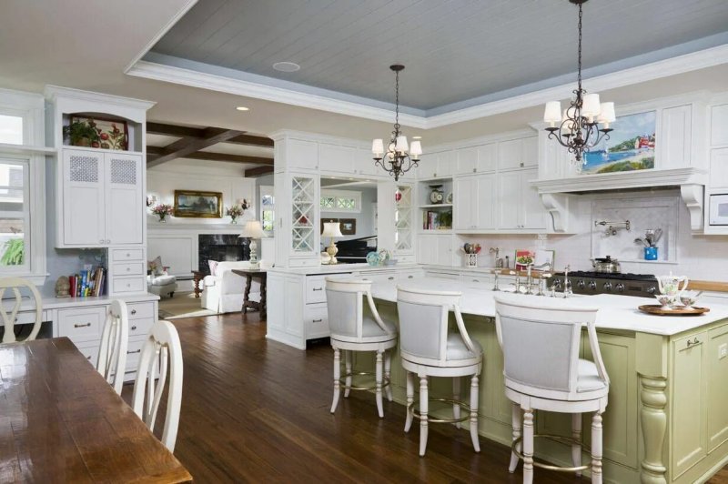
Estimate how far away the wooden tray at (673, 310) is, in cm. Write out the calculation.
Edge pixels: (638, 308), (708, 312)
Actual size ~ 38.3 cm
Size in the image = sqrt((708 - 638)**2 + (312 - 308)**2) = 70 px
Focal length ~ 500 px
Distance from the camera = focal length * actual size / size in the image = 500 * 38.3 / 70 = 273.6 cm
